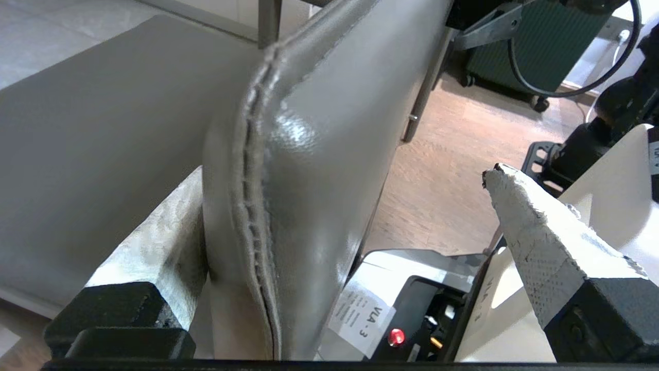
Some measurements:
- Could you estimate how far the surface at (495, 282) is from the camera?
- The camera is 39.2 cm from the surface at (495, 282).
